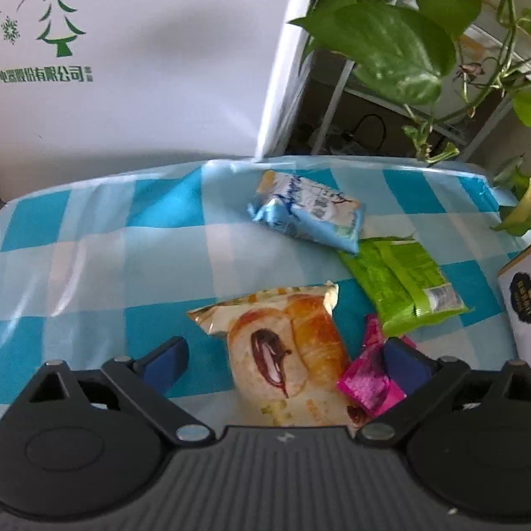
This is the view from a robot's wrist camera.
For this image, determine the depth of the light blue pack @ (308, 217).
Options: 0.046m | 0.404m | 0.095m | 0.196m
0.196m
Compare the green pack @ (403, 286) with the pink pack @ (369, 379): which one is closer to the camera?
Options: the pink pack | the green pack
the pink pack
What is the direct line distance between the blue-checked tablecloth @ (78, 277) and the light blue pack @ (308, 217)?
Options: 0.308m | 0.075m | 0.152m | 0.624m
0.152m
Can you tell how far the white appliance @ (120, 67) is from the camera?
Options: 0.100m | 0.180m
0.180m
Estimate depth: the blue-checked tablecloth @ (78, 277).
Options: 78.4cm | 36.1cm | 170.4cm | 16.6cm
16.6cm
